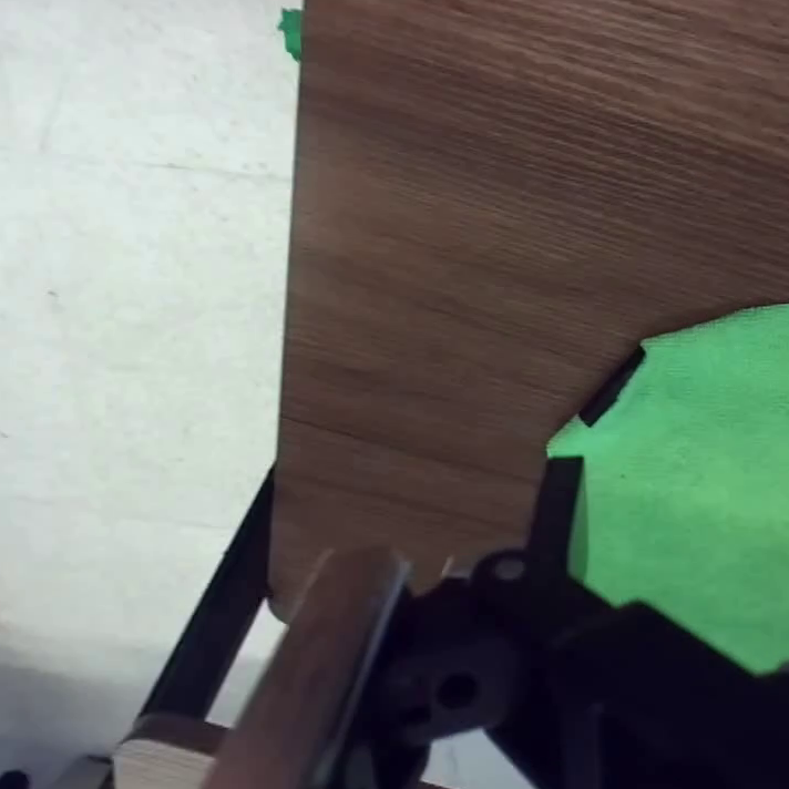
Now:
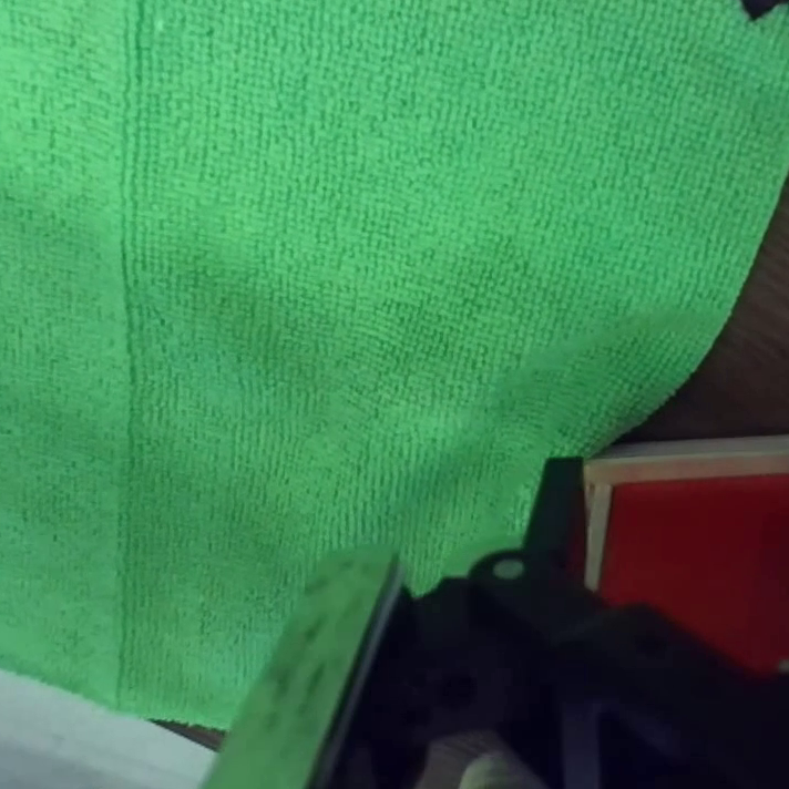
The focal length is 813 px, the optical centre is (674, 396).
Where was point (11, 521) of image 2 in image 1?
hidden
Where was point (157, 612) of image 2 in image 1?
out of view
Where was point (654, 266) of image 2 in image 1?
out of view
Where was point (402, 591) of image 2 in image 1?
on the gripper
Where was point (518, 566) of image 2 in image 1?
on the gripper
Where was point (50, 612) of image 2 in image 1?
out of view
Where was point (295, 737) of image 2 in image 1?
on the gripper
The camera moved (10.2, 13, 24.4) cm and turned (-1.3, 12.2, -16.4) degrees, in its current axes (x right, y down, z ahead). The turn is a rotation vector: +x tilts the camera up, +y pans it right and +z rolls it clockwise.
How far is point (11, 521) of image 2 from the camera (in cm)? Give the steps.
Same point in image 1: hidden, so can't triangulate
Estimated depth ≈ 23.2 cm
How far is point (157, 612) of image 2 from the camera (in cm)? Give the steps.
Same point in image 1: out of view, so can't triangulate
Estimated depth ≈ 24.2 cm
